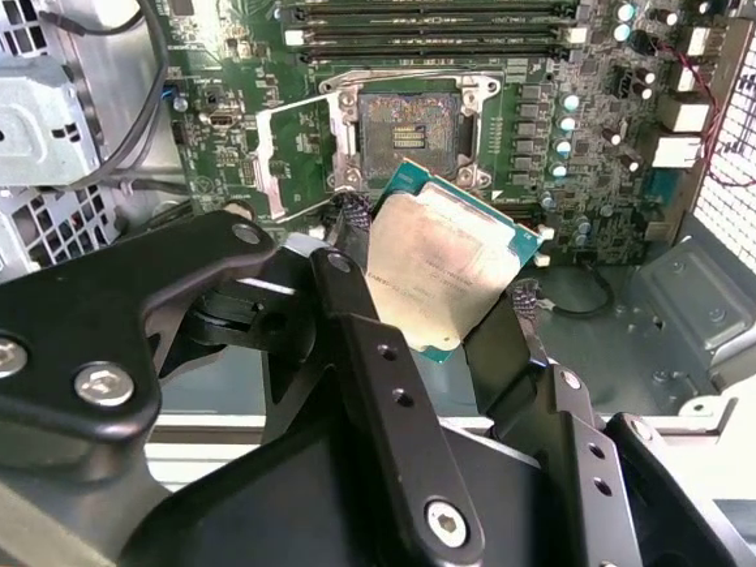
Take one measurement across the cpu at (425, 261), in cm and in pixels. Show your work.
Real size ≈ 4.1 cm
Endpoints: (370, 228), (495, 303)
Apparent size = √((495 − 370)² + (303 − 228)²) = 146 px
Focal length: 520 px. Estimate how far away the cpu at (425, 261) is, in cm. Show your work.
Distance = focal length × real size / apparent size = 520 × 4.1 / 146 = 14.6 cm
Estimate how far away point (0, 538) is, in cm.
6.2
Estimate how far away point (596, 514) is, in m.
0.077
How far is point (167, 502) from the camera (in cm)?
6.1
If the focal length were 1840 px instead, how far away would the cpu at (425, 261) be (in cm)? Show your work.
Distance = focal length × real size / apparent size = 1840 × 4.1 / 146 = 51.7 cm
